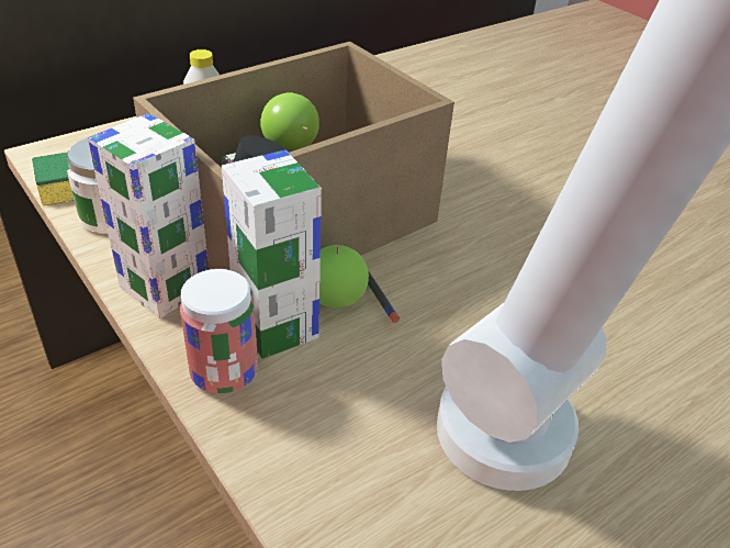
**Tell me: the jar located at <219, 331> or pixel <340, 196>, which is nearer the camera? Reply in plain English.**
Measured from the camera, the closer of the jar located at <219, 331> and pixel <340, 196> is the jar located at <219, 331>.

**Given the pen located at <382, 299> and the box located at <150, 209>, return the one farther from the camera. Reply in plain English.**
Between the pen located at <382, 299> and the box located at <150, 209>, the more distant from the lens is the pen.

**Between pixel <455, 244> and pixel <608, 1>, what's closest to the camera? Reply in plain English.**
Pixel <455, 244> and pixel <608, 1> differ in depth, and the closer of them is pixel <455, 244>.

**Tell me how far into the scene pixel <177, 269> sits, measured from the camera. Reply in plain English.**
The z-distance from the camera to pixel <177, 269> is 76.8 cm.

